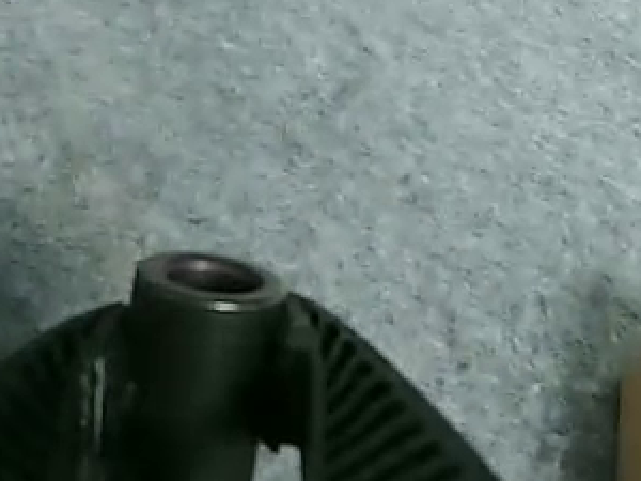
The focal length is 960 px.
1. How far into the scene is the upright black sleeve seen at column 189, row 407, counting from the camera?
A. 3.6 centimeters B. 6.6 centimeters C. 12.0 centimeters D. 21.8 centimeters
C. 12.0 centimeters
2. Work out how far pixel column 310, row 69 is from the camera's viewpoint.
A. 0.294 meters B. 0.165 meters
A. 0.294 meters
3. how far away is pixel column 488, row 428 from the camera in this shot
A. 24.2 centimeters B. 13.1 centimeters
A. 24.2 centimeters
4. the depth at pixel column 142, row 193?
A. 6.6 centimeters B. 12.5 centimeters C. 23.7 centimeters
C. 23.7 centimeters
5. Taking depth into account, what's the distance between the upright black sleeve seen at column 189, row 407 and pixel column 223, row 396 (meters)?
0.004 meters
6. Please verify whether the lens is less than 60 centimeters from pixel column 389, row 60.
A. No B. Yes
B. Yes
